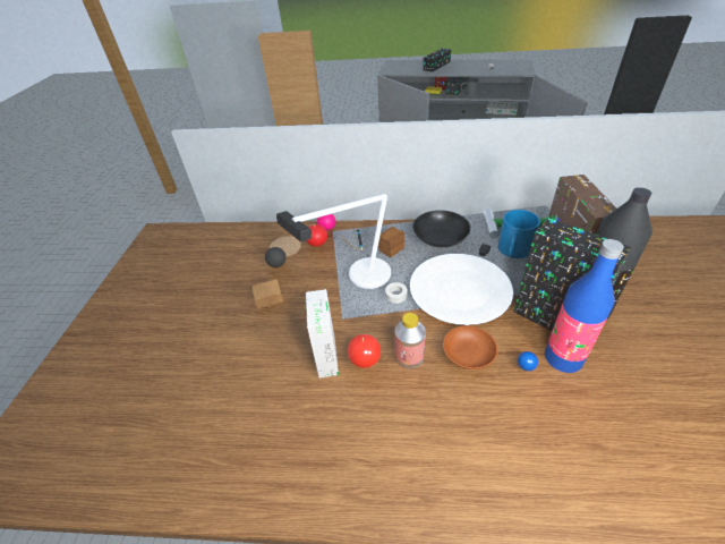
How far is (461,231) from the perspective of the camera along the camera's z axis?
117.8 centimetres

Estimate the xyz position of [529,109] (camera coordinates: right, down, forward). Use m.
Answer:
(0.961, -0.935, 2.391)

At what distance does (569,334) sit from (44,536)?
1.694 m

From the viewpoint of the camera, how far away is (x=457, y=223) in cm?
120.0

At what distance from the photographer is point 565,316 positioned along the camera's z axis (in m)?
0.769

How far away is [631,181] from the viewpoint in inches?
60.15

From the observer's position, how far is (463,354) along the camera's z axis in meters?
0.887

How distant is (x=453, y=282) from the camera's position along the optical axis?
104.6cm

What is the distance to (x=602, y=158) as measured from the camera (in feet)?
4.833

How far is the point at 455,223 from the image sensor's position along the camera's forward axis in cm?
120.3

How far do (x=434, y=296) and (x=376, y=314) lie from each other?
5.90 inches

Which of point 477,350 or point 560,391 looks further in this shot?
point 477,350

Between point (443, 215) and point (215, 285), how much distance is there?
0.668 metres

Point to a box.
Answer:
(322,333)

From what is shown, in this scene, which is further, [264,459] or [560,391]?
[560,391]

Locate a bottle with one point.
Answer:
[409,341]

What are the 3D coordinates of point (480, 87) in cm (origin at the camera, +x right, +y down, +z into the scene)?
(72.7, -113.1, 255.5)

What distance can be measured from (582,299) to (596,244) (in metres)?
0.125

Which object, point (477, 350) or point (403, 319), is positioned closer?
point (403, 319)
